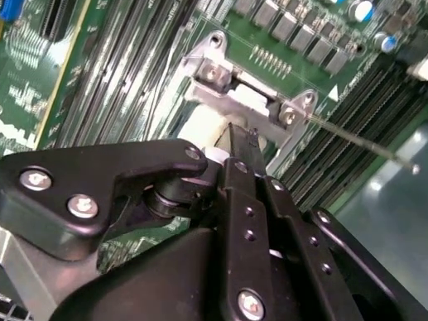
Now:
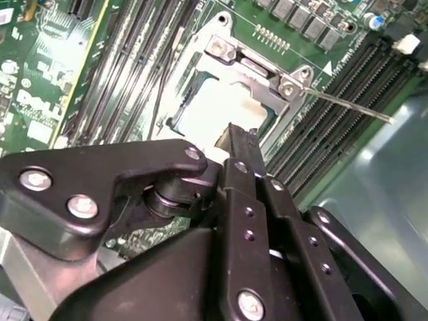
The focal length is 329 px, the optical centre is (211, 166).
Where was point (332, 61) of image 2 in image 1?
[338, 85]
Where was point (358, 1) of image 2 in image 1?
[369, 20]
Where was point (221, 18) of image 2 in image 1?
[214, 39]
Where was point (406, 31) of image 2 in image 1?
[422, 53]
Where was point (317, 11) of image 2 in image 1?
[322, 32]
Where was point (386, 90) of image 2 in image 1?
[398, 117]
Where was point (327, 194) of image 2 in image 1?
hidden
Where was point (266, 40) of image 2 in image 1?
[265, 64]
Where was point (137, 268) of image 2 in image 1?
on the gripper
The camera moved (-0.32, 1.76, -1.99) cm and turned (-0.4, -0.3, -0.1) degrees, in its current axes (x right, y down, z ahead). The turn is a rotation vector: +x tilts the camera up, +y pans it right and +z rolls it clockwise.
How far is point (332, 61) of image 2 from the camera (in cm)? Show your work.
Match in image 1: (338, 85)
Lens distortion: small
With the camera's turn undone = (338, 85) rotated by (0.4, 0.3, 0.1) degrees = (340, 83)
Shift in y = 83 - 61 = 22 px
Pixels from centre = 83 - 166 = -83 px
Depth = (focal length × move down - pixels from centre × move ahead) / shift = (329 × 1.76 - (-83) × (-1.99)) / 22 = (579.04 - 165.17) / 22 = 413.87 / 22 = 18.8 cm
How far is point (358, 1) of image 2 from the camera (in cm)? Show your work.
Match in image 1: (369, 20)
Lens distortion: small
With the camera's turn undone = (369, 20) rotated by (0.4, 0.3, 0.1) degrees = (372, 17)
Shift in y = 17 - 1 = 16 px
Pixels from centre = 17 - 166 = -149 px
Depth = (focal length × move down - pixels from centre × move ahead) / shift = (329 × 1.76 - (-149) × (-1.99)) / 16 = (579.04 - 296.51) / 16 = 282.53 / 16 = 17.7 cm
